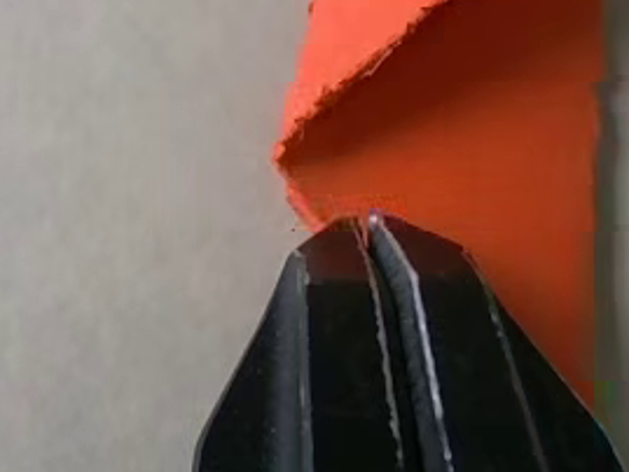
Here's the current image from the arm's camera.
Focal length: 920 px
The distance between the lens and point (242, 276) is 0.12 metres.
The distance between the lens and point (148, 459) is 0.11 metres.
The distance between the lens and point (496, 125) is 0.11 metres.
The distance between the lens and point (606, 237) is 0.11 metres.
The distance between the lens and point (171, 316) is 0.12 metres.
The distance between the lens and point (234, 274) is 0.12 metres.
